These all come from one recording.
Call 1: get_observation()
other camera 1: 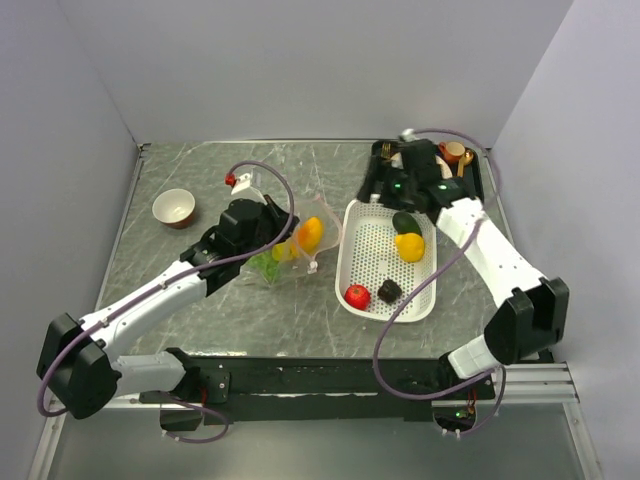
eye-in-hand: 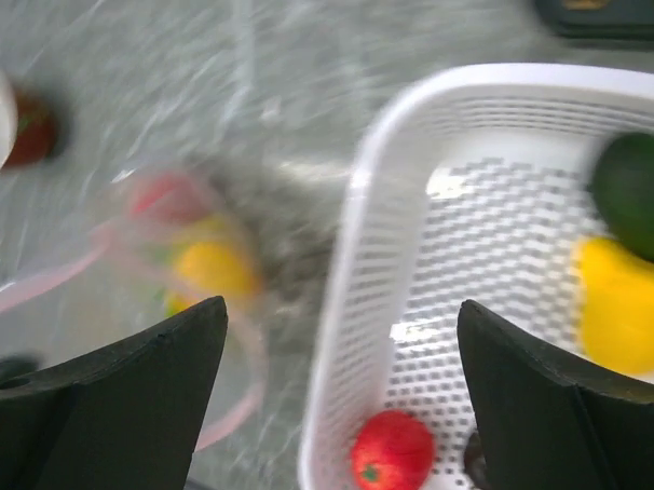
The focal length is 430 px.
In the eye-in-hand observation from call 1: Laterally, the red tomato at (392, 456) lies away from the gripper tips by 1.3 inches to the right.
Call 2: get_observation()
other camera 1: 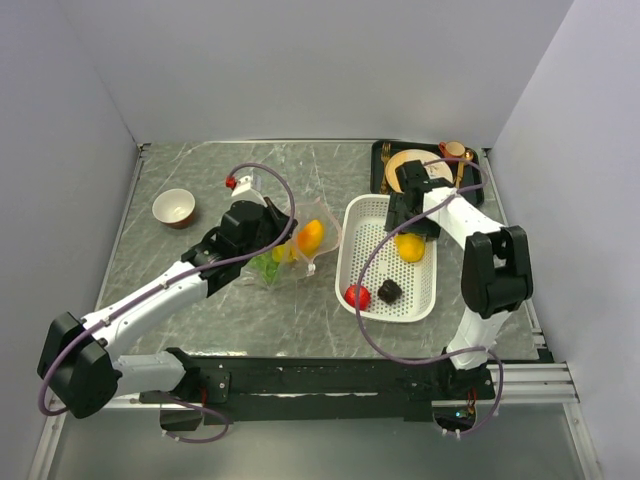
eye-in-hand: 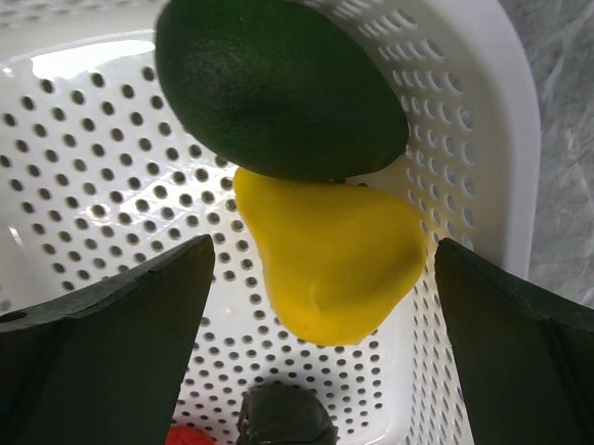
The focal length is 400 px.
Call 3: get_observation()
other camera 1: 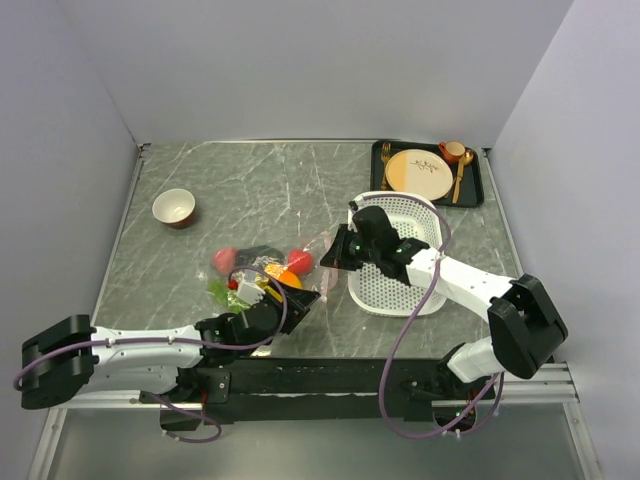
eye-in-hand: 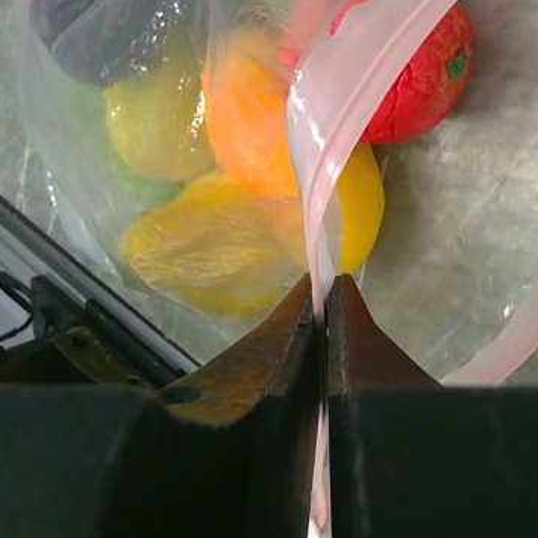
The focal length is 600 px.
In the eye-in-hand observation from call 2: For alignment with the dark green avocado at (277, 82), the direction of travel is left.
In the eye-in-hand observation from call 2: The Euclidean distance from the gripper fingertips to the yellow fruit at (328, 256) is 0.4 inches.
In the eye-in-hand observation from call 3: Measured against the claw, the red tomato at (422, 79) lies right.
